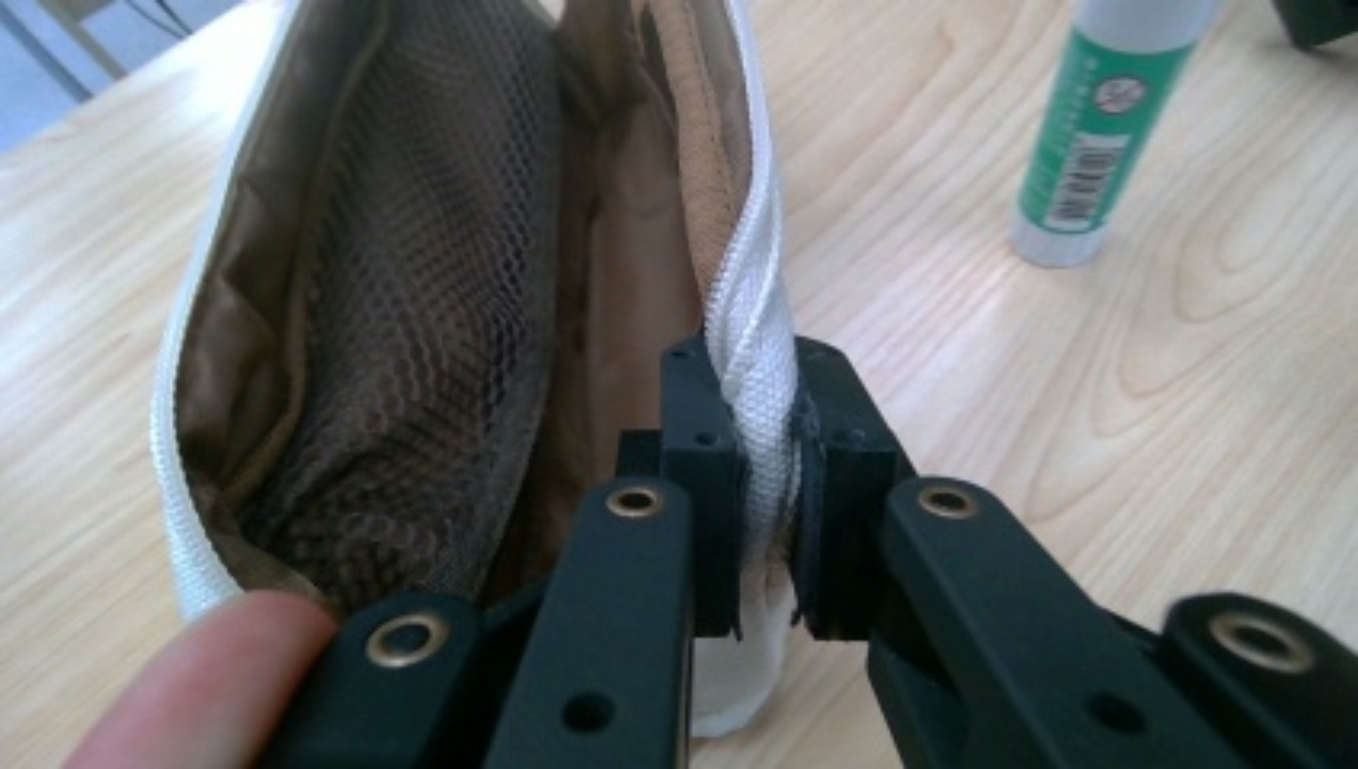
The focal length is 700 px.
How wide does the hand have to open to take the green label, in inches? 0.9 inches.
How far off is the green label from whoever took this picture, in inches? 6.0 inches.
